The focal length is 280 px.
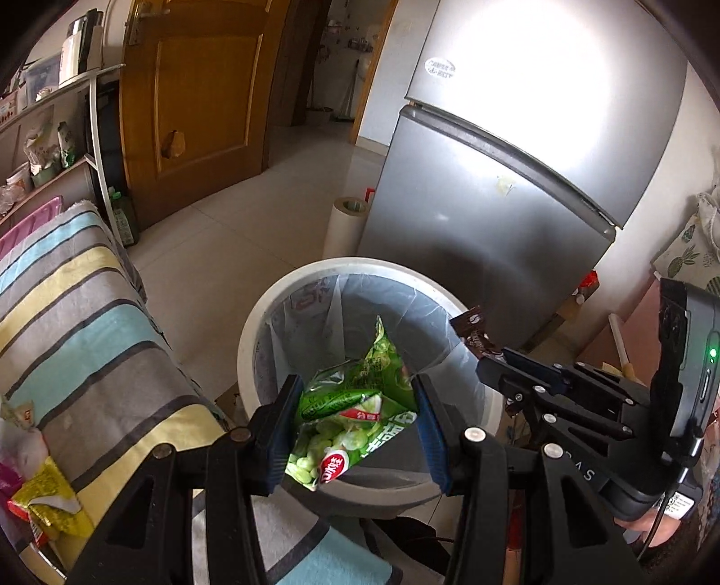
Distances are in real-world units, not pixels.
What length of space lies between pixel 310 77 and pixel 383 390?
295.7 centimetres

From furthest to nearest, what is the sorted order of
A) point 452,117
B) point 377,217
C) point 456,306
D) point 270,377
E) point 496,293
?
point 377,217, point 496,293, point 452,117, point 456,306, point 270,377

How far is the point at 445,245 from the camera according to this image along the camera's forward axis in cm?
53.8

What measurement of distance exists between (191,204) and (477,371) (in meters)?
1.336

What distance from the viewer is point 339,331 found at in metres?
0.352

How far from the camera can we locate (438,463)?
75 mm

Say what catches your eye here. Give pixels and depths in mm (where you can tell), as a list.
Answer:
- white trash bin (252, 333): 212 mm
- green snack bag (355, 405): 97 mm
- striped desk (81, 315)
- yellow packet (49, 503)
- silver fridge (508, 189): 400 mm

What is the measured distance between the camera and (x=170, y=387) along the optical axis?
0.432ft

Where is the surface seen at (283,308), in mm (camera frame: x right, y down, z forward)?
(-69, 0, 259)

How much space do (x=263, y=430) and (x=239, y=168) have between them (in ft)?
4.791

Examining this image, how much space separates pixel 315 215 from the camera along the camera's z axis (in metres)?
1.214

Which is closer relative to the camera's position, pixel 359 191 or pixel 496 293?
pixel 496 293

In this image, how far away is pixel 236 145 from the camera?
1.080 meters

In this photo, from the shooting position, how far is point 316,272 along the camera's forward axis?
27.4cm

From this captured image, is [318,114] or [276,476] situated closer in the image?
[276,476]

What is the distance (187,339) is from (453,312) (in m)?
0.703

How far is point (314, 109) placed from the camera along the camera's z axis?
7.614 feet

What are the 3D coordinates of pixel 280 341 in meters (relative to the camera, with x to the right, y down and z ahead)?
(-0.075, 0.032, 0.267)
